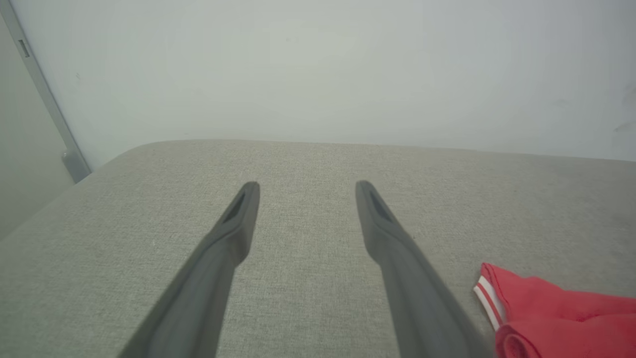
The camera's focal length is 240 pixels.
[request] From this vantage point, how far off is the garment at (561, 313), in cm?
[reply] 16.6 centimeters.
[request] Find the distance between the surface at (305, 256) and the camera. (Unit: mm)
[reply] 228 millimeters.
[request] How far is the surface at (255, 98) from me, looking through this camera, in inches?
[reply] 23.2 inches.
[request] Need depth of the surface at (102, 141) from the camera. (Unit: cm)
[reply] 69.5 centimeters.
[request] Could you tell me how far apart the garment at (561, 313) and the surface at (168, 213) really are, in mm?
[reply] 370 millimeters.
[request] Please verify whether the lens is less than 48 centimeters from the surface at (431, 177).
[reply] Yes.
